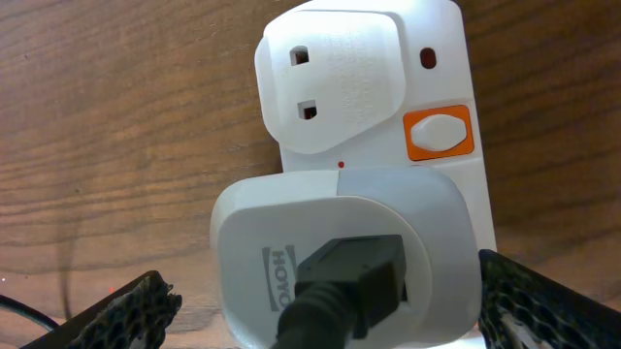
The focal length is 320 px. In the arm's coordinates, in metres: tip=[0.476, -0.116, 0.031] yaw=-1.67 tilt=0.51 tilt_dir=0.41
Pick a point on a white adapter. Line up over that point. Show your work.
White adapter: pixel (365, 80)
Spot straight below the gripper: (306, 288)
Gap right in the image ≈ 0.016 m
Gap up in the image ≈ 0.064 m
Image right, in the arm's axes = (cos(yaw), sin(yaw)) = (cos(-1.67), sin(-1.67)) = (-0.099, -0.995)
Image up, in the arm's axes = (-sin(yaw), cos(yaw)) = (0.995, -0.099)
Move = gap right × image right + gap up × image up = 0.016 × (-0.099, -0.995) + 0.064 × (0.995, -0.099) = (0.062, -0.022) m
New position = tip + move = (0.476, -0.116) + (0.062, -0.022) = (0.538, -0.138) m
Distance to move = √(0.062² + (-0.022)²) = 0.066 m
Lined up before moving (within 0.02 m)? 0.066 ≥ 0.02, so no
